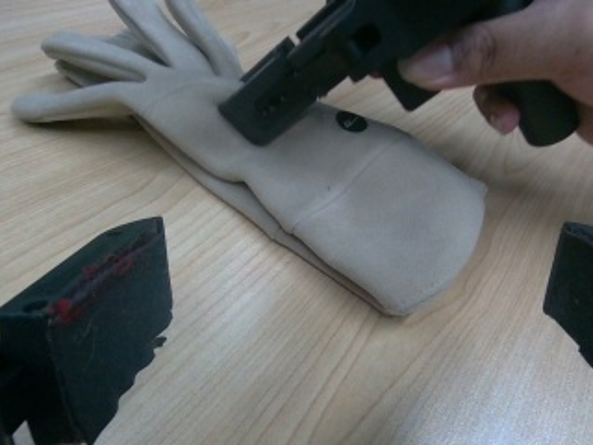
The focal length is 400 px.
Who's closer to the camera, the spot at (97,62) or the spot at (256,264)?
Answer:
The spot at (256,264).
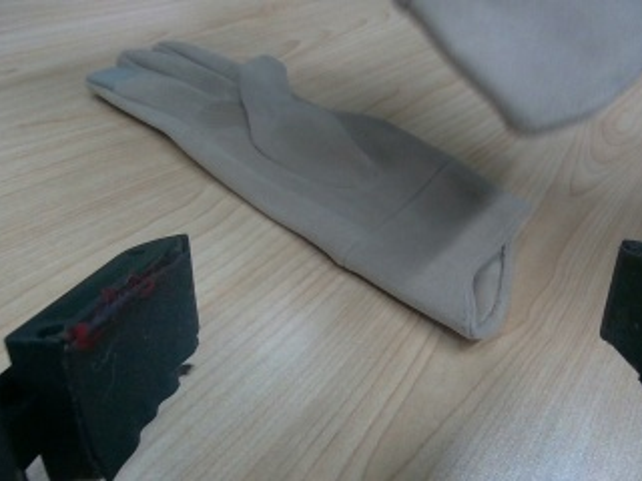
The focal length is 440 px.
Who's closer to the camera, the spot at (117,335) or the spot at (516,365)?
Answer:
The spot at (117,335).
